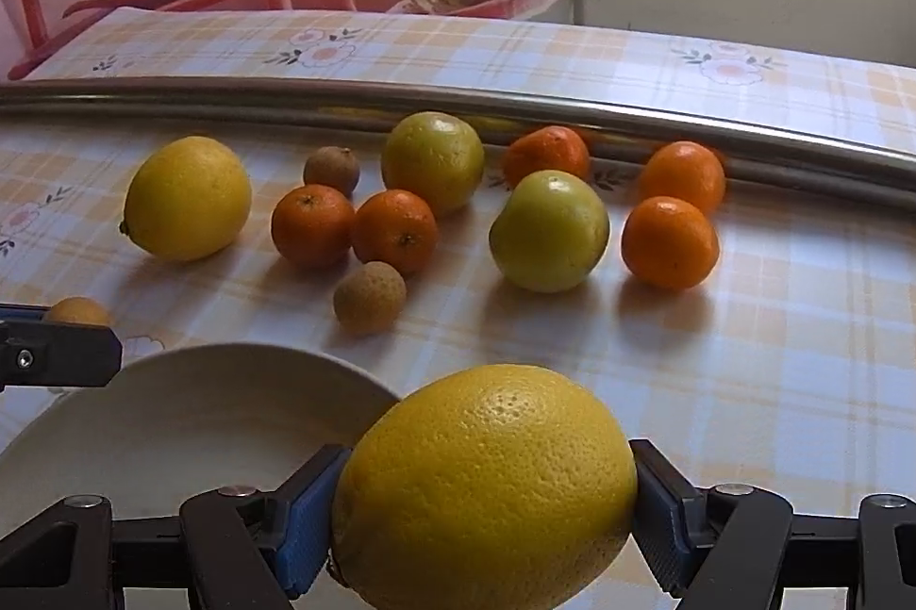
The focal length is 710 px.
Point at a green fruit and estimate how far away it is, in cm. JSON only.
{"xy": [432, 154], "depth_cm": 29.7}
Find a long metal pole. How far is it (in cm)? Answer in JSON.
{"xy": [908, 184], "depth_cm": 28.3}
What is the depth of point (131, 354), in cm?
28.1
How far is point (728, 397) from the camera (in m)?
0.241
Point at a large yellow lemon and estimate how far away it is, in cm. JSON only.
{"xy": [191, 192], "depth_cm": 28.6}
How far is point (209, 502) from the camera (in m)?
0.092
